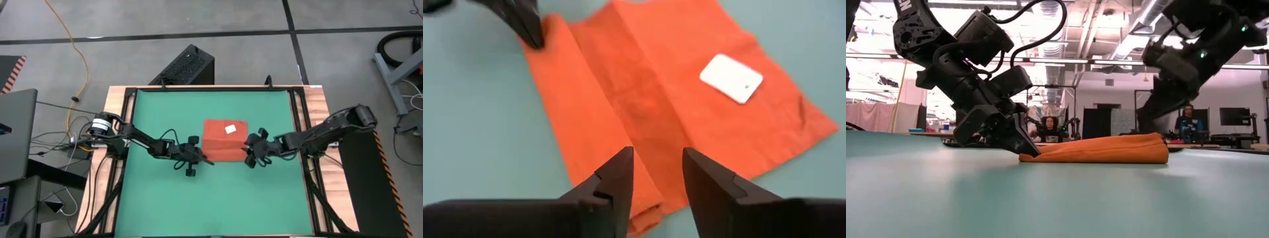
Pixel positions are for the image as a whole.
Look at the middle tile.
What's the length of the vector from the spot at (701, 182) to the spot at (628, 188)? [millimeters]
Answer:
29 mm
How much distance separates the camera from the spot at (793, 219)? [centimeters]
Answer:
3.9 cm
